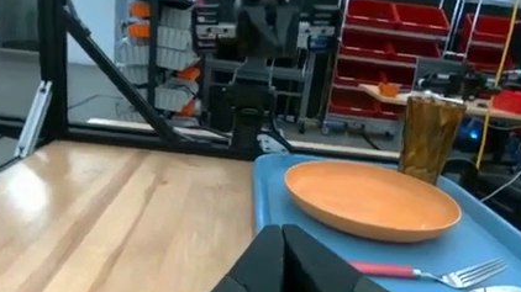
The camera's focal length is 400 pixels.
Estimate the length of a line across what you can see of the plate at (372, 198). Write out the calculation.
True size ≈ 23.3 cm
Edges: (284, 181), (457, 222)
Size in pixels = √((457 − 284)² + (222 − 181)²) = 178 px
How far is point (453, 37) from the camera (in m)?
3.93
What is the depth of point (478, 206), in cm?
59.8
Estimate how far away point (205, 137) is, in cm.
79.6
